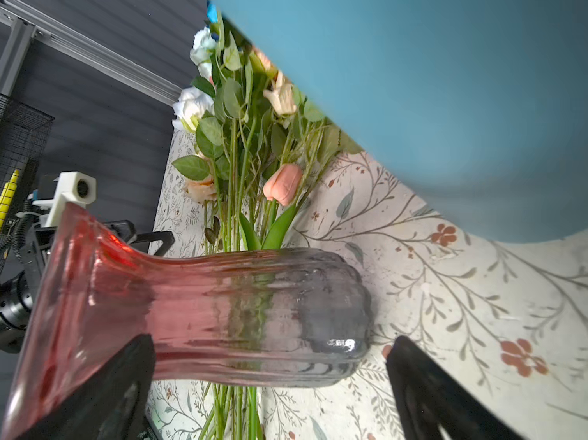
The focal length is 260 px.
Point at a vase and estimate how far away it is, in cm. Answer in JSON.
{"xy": [263, 317], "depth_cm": 15.8}
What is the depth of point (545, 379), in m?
0.141
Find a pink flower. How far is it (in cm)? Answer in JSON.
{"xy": [281, 188], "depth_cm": 27.6}
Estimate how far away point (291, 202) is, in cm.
28.7
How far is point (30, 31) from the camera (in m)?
0.640
